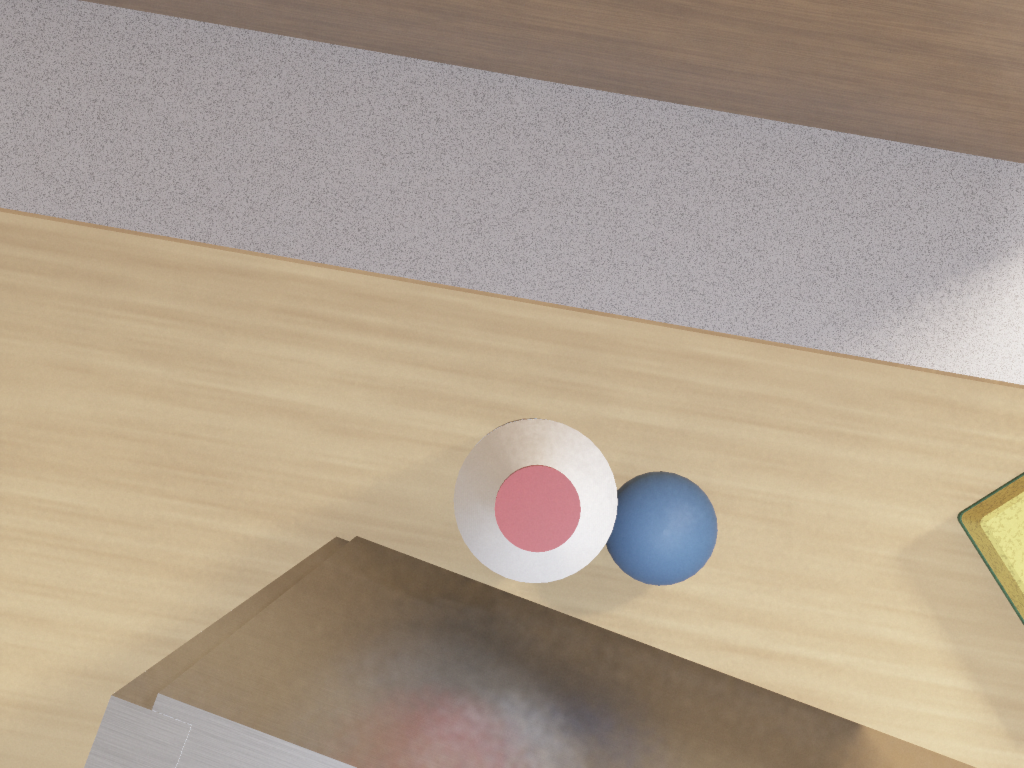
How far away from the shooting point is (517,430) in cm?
58.4

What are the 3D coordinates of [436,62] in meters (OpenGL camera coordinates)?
(-0.072, 0.308, -1.492)

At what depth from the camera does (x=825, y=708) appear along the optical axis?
0.701m

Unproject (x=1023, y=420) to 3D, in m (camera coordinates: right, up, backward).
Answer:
(0.231, -0.017, -0.704)

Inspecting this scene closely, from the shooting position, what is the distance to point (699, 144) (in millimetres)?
1491

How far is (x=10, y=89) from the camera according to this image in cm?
149.1

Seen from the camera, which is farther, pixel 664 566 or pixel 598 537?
pixel 664 566

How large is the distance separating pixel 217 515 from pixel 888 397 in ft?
1.011

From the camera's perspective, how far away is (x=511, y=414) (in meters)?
0.704

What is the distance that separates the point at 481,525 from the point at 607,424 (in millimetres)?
146

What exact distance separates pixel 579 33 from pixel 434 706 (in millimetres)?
972

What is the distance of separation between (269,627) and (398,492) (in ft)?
0.945

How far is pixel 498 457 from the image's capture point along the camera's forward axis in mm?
574

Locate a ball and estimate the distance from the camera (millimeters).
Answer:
[662,528], 653 millimeters

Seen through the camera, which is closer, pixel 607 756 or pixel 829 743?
pixel 607 756

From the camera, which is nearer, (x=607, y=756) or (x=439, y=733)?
(x=439, y=733)

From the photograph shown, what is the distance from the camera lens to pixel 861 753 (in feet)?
1.983

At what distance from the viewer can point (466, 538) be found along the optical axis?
1.925 feet
